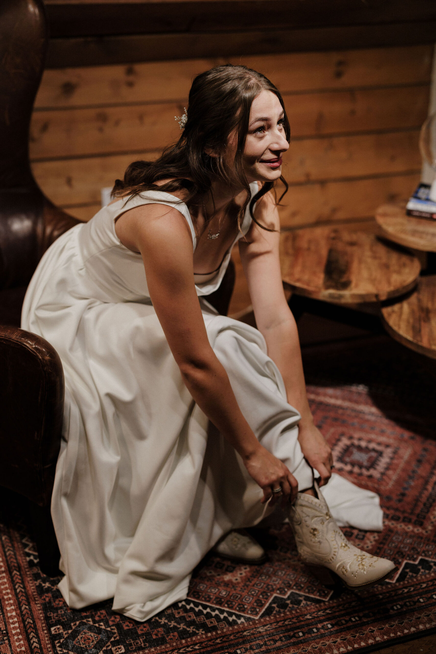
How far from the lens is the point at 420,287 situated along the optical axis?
76.7 inches

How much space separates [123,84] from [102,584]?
5.81 feet

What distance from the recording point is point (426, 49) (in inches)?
101

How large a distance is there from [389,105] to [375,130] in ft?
0.39

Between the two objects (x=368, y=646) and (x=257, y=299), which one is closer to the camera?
(x=368, y=646)

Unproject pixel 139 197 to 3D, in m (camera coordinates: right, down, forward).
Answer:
(-0.16, -0.27, 1.20)

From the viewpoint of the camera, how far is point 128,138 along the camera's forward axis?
2297 mm

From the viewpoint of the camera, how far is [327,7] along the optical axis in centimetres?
215

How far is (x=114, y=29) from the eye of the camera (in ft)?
6.71

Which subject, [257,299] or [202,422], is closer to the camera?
[202,422]

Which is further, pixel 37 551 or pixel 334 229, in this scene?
pixel 334 229

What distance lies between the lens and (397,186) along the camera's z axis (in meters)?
2.77

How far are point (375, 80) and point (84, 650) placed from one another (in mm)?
2420

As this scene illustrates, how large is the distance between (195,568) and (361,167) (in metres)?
1.98

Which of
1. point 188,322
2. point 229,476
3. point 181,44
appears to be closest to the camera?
point 188,322

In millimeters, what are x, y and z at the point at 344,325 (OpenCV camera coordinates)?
(568, -6, 2576)

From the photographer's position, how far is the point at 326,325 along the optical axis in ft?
8.47

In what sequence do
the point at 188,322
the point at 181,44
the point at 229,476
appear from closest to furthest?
the point at 188,322, the point at 229,476, the point at 181,44

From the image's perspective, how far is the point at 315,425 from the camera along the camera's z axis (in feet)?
5.85

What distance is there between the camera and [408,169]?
2.75 metres

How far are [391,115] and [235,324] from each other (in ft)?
5.92

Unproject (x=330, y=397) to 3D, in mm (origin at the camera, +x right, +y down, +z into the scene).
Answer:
(399, 252, 2039)

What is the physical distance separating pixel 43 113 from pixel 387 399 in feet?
5.41
